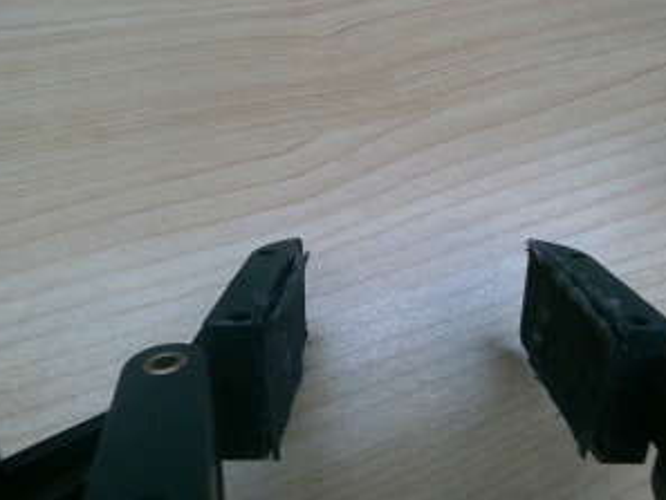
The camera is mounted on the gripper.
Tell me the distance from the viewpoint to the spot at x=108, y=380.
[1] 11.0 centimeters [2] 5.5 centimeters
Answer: [1] 11.0 centimeters
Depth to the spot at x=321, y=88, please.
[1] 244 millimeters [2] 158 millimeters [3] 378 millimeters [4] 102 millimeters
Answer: [2] 158 millimeters
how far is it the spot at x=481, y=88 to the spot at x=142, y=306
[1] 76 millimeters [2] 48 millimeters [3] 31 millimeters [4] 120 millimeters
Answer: [4] 120 millimeters
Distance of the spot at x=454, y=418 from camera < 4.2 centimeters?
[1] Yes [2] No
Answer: [2] No
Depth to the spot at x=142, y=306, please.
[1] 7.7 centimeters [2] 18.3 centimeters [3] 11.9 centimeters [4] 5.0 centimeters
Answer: [3] 11.9 centimeters
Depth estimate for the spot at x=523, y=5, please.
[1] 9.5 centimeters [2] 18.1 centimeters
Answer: [2] 18.1 centimeters
